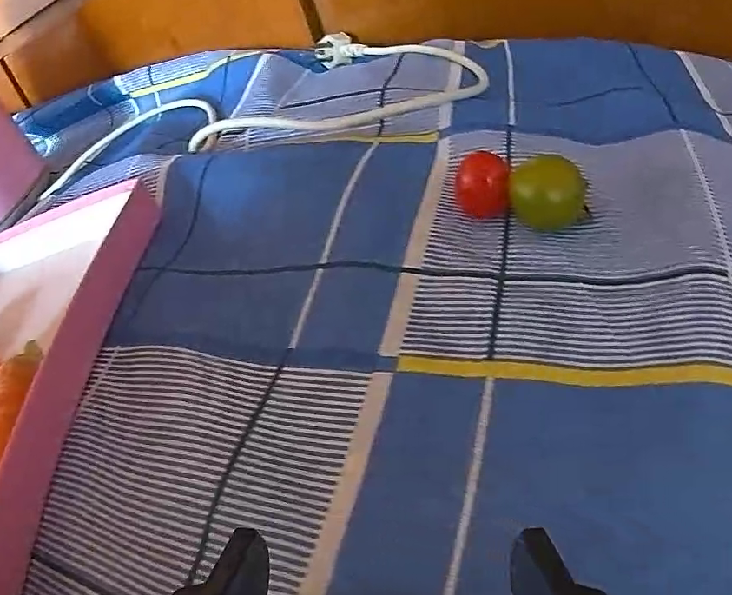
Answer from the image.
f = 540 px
Which is the closer of the two, point (48, 22) or point (560, 571)?
A. point (48, 22)
B. point (560, 571)
-> B
How far is point (299, 380) from me, looking through this camera?
A. 19.5 cm
B. 32.2 cm
-> A
Report the depth value at point (94, 590).
A. 8.3 cm
B. 14.5 cm
-> B
